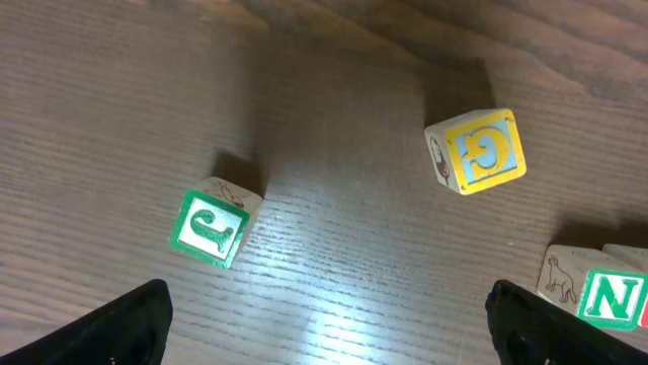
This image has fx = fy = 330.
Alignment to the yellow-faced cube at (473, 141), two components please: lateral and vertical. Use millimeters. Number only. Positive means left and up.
[-62, +27]
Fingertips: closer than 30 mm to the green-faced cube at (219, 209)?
nope
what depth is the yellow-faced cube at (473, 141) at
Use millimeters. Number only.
138
